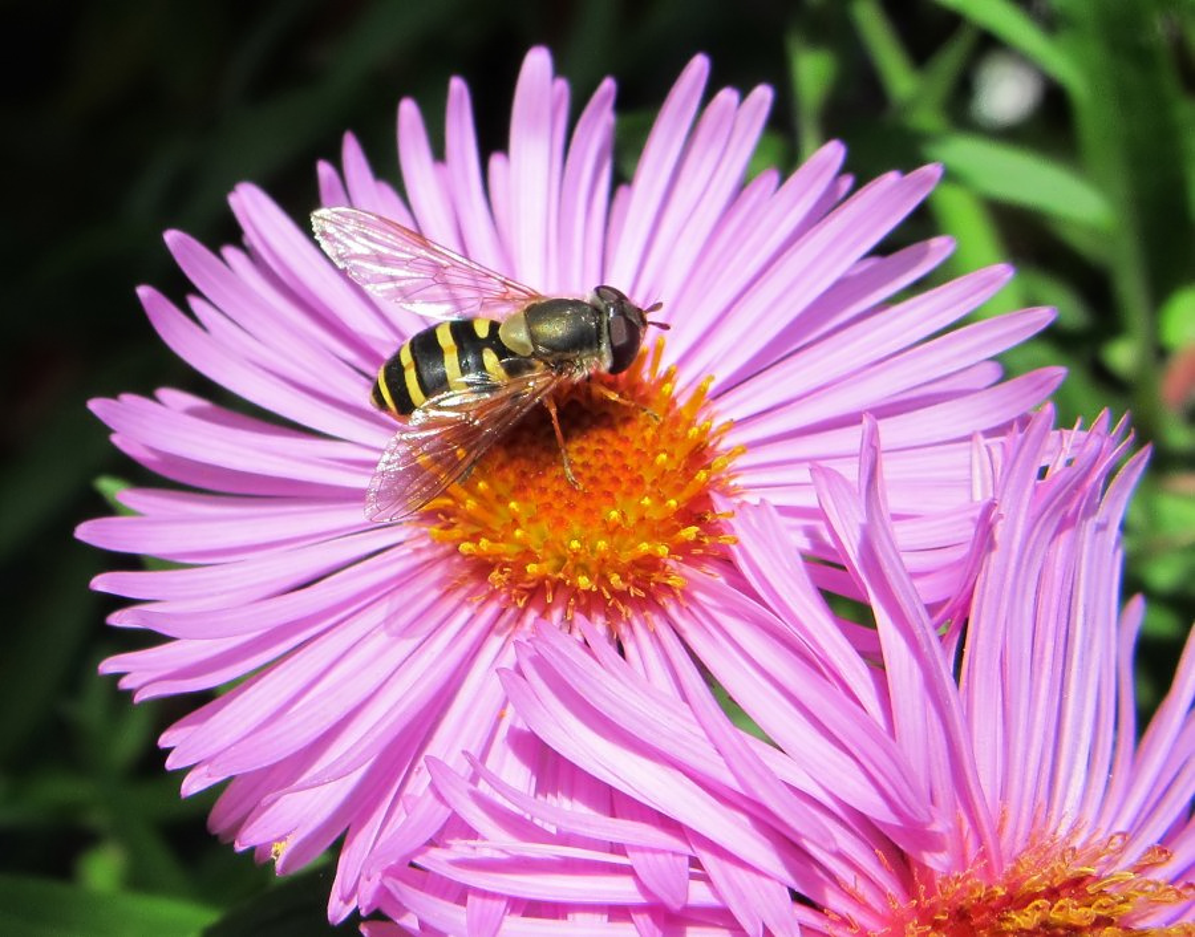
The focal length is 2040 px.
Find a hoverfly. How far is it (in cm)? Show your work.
Location: (468, 352)
Opposite edges: (316, 238), (622, 400)
Span in the image = sqrt((622 - 316)**2 + (400 - 238)**2) = 346 px
True span ~ 1.3 cm
Distance from the camera = focal length * true span / span in the image = 2040 * 1.3 / 346 = 7.7 cm
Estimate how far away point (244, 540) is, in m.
0.073
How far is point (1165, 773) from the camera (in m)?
0.067
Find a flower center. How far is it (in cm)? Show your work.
Location: (612, 498)
Opposite edges: (469, 559), (729, 426)
Span in the image = sqrt((729 - 469)**2 + (559 - 426)**2) = 292 px
True span ~ 1.1 cm
Distance from the camera = focal length * true span / span in the image = 2040 * 1.1 / 292 = 7.7 cm
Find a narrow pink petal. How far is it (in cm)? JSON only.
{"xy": [653, 178], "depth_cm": 7.7}
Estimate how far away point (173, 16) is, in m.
0.104
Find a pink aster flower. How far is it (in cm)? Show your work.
Location: (518, 527)
Opposite edges: (126, 686), (936, 175)
Span in the image = sqrt((936 - 126)**2 + (686 - 175)**2) = 958 px
True span ~ 3.5 cm
Distance from the camera = focal length * true span / span in the image = 2040 * 3.5 / 958 = 7.5 cm
